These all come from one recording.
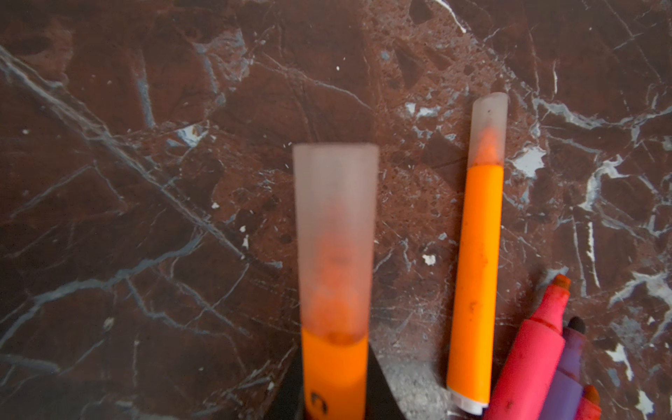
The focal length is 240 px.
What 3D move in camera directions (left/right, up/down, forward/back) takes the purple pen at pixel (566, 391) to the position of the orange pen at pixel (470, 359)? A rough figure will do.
4 cm to the left, 1 cm up, 0 cm back
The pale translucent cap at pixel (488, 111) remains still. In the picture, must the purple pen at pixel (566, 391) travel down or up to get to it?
up
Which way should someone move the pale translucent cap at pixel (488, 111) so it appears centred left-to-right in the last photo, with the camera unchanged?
left
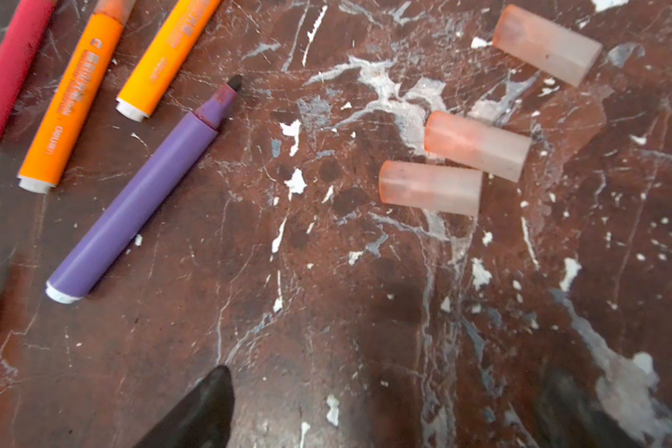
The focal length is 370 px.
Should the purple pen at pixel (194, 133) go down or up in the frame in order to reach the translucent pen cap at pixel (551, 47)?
up
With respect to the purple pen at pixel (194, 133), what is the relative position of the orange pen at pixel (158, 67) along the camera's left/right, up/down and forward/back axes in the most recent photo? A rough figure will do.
3 cm to the left, 3 cm up, 2 cm forward
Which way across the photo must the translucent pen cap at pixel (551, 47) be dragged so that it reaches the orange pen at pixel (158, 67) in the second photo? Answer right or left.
left
